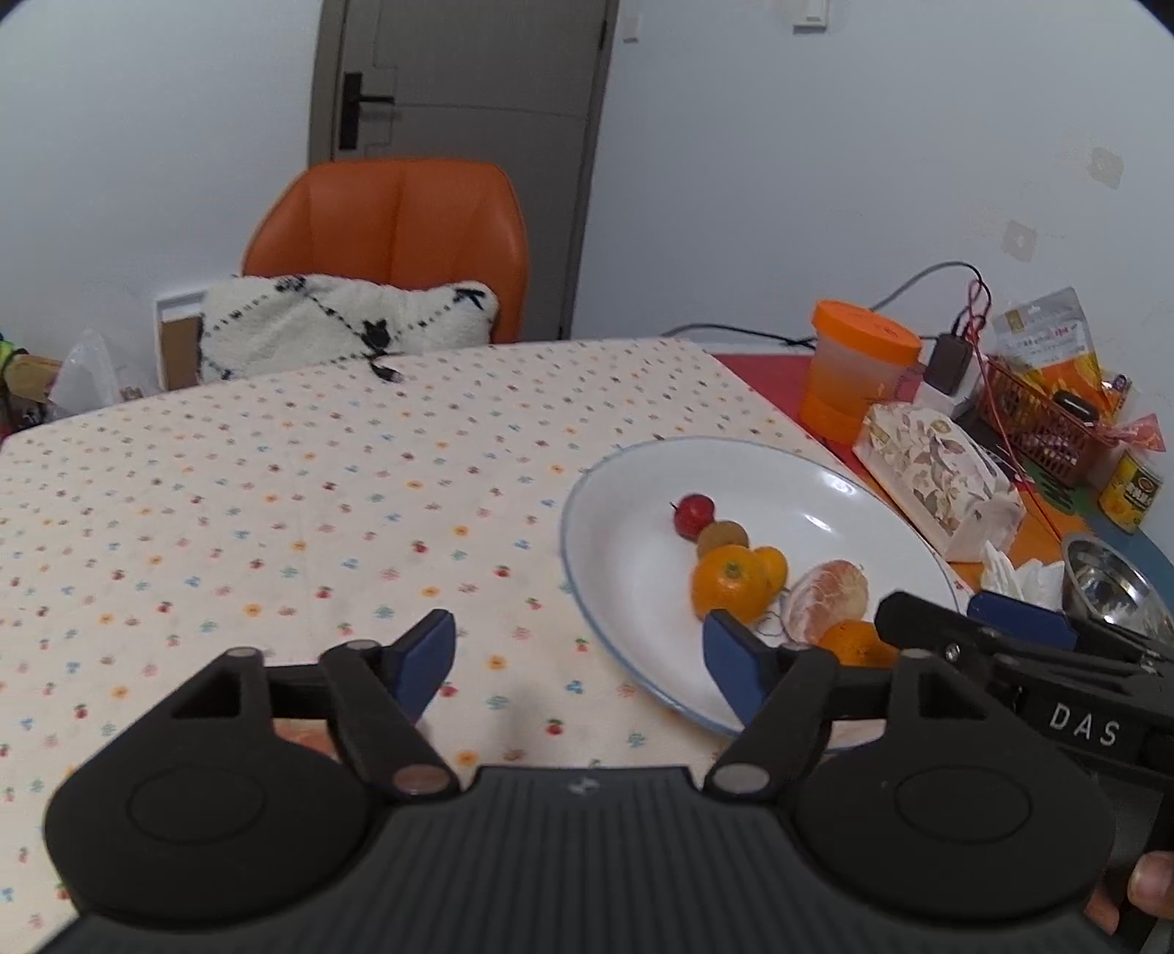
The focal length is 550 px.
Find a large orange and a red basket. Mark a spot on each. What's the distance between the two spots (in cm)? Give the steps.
Large orange: pixel (731, 581), depth ≈ 23.1 cm
Red basket: pixel (1045, 428), depth ≈ 48.5 cm
Gap across the image ≈ 51.2 cm
Depth gap = 48.5 - 23.1 = 25.4 cm
Total distance = √(gap across the image² + depth gap²) = √(51.2² + 25.4²) = 57.2 cm
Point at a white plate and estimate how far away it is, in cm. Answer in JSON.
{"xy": [625, 558], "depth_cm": 26.8}
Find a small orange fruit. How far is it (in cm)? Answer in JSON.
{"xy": [772, 558], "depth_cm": 25.4}
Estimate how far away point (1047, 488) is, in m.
0.460
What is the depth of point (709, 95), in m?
1.029
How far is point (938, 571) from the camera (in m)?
0.247
